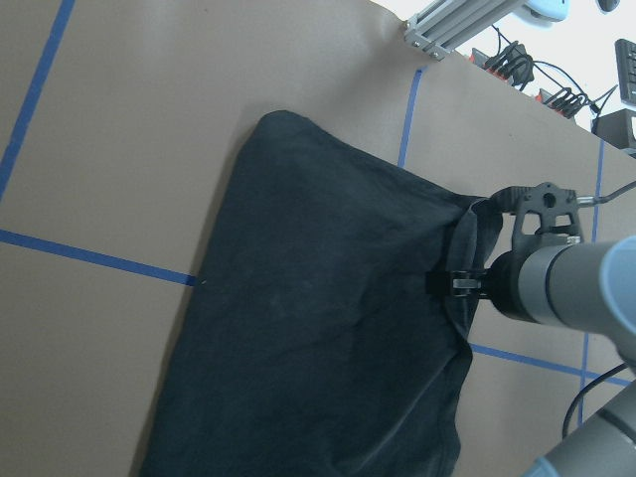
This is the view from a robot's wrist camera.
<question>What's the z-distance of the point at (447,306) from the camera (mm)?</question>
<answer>581 mm</answer>
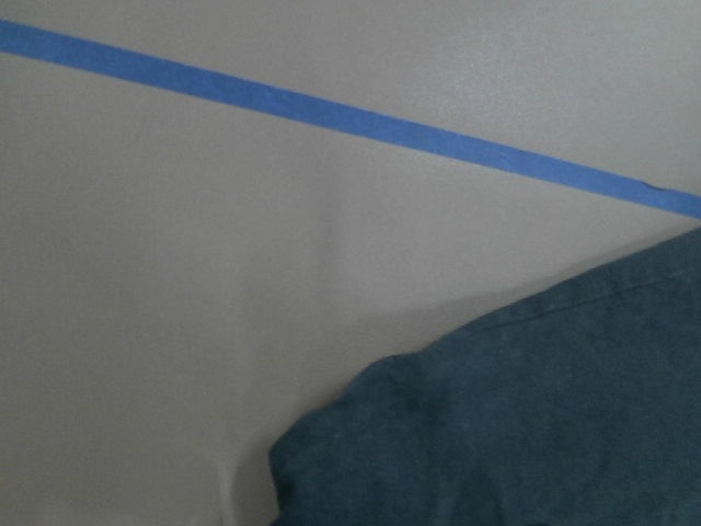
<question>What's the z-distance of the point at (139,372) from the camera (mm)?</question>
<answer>154 mm</answer>
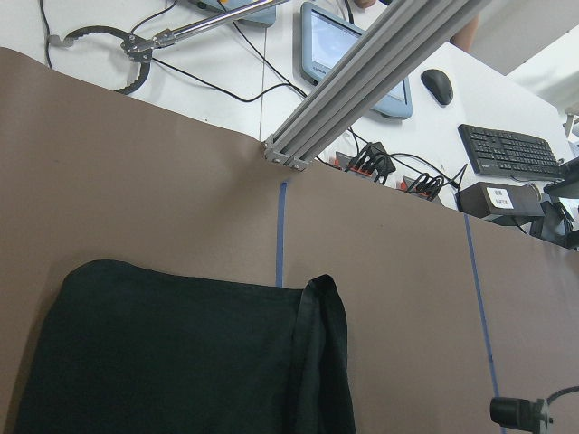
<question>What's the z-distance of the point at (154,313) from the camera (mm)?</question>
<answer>438 mm</answer>
